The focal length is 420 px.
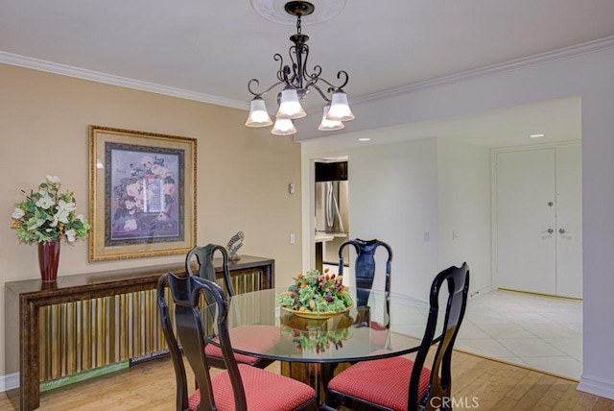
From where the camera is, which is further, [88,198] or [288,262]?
[288,262]

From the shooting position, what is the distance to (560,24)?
2467mm

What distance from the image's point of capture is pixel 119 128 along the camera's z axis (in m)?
3.48

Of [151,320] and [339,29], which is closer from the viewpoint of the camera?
[339,29]

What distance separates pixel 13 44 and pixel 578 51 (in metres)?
3.76

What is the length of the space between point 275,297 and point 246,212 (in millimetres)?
1571

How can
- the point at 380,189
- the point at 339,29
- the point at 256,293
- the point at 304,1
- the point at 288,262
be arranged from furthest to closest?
the point at 380,189
the point at 288,262
the point at 256,293
the point at 339,29
the point at 304,1

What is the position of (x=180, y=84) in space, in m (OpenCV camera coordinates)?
(-1.10, -1.05, 3.62)

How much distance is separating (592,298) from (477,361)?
1.04m

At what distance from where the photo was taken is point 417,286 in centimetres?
532

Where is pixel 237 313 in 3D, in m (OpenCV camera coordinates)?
(-0.44, 0.69, 2.65)

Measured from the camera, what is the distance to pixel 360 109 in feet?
13.7

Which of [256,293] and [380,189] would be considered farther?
[380,189]

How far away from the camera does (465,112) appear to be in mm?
3416

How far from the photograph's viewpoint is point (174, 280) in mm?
1605

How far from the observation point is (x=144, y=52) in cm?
288

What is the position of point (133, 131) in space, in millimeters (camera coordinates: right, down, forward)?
(-1473, -633, 3549)

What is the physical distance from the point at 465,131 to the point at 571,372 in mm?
2596

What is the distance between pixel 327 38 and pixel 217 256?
241 cm

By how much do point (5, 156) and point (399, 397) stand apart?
3021mm

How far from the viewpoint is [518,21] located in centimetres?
242

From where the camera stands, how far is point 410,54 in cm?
294

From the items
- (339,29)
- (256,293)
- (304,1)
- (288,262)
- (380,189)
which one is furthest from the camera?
(380,189)
